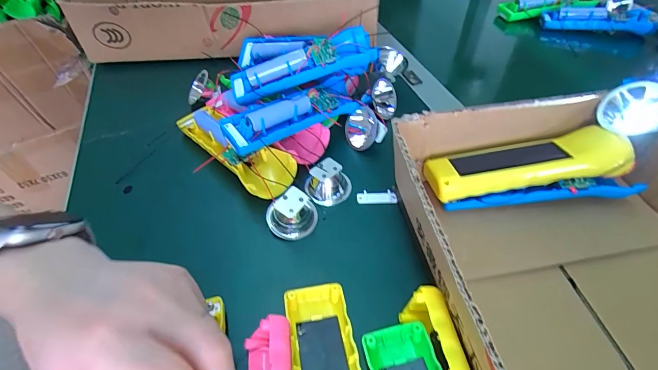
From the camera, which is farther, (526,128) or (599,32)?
(599,32)

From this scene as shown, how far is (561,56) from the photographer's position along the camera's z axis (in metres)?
0.582

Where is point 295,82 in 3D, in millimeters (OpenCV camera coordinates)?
(-36, -108, 366)

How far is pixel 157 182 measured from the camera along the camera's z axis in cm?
34.9

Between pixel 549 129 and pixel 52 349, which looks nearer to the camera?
pixel 52 349

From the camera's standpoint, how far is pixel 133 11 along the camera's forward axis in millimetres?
430

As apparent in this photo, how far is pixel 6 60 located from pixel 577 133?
32.14 inches

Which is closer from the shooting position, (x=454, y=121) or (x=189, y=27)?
(x=454, y=121)

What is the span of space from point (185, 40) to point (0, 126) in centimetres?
48.3

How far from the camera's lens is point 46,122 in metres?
0.700

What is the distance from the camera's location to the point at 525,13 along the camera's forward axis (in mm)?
553

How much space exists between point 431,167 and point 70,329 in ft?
0.831

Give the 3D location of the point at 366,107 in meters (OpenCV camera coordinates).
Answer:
(0.038, -0.079, 0.357)

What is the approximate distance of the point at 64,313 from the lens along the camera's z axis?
160 mm

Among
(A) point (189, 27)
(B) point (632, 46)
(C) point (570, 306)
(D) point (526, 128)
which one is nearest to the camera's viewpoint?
(C) point (570, 306)

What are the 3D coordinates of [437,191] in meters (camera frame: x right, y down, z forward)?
(0.086, 0.005, 0.276)

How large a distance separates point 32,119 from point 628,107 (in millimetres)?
913

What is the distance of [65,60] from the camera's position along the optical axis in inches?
24.55

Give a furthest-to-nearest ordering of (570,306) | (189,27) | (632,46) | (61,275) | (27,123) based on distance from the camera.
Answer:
(27,123), (632,46), (189,27), (570,306), (61,275)

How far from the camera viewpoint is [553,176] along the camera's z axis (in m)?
0.275

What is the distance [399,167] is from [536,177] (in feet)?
0.347

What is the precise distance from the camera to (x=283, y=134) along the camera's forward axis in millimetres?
333

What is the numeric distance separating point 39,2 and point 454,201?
2.428ft
